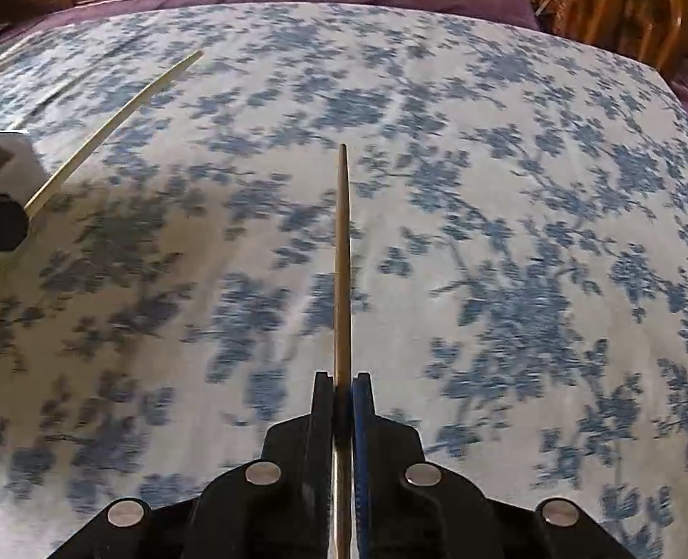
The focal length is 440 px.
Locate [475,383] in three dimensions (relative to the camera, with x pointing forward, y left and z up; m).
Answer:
(0.182, -0.057, -0.045)

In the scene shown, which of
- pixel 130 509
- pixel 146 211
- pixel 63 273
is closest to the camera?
pixel 130 509

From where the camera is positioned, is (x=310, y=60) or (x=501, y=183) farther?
(x=310, y=60)

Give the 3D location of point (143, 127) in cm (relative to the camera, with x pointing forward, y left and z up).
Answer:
(31.7, 16.3, 12.4)

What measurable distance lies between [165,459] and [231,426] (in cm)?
3.2

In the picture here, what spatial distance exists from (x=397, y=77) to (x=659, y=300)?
0.277 metres

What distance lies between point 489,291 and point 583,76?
1.115ft

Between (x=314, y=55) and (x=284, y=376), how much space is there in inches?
13.06

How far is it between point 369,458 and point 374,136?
25.4 cm

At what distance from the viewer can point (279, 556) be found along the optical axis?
0.207 ft

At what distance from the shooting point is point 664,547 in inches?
4.93

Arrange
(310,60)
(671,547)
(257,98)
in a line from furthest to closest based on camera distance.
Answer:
(310,60) → (257,98) → (671,547)

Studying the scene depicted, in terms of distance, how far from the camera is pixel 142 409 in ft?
0.573

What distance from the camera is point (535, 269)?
0.221 meters

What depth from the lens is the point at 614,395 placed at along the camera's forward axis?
0.570 ft

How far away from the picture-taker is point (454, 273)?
22.0cm

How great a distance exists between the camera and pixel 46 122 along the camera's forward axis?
13.54 inches

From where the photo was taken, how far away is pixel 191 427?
0.559 feet

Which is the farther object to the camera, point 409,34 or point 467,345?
point 409,34

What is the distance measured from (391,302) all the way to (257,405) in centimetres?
7.9

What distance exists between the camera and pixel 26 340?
19.4 cm

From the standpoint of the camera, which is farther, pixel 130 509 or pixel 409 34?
pixel 409 34

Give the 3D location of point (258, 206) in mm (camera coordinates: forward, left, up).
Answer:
(253, 50, 43)
